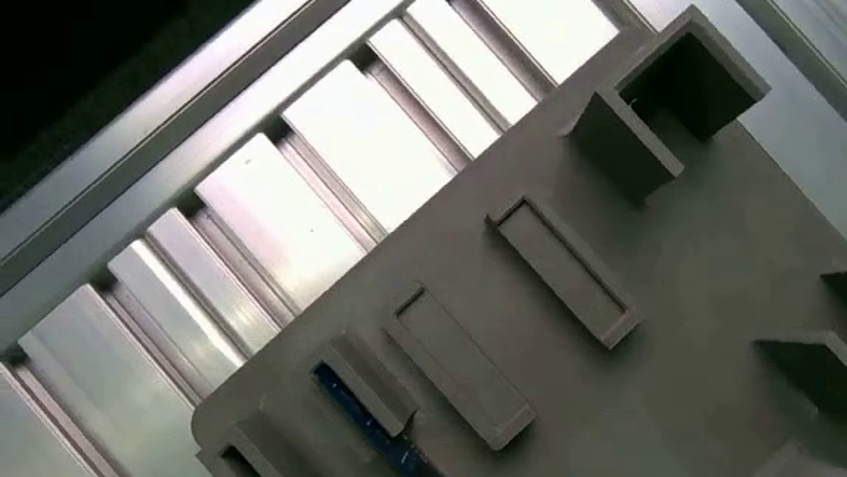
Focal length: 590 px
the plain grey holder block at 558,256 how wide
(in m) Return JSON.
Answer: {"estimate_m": 0.017}
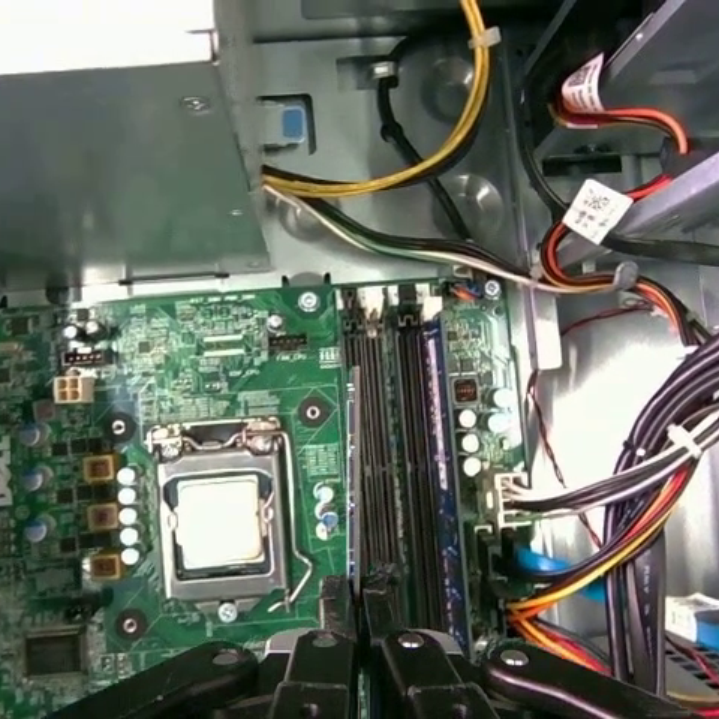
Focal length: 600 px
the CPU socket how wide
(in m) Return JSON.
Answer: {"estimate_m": 0.046}
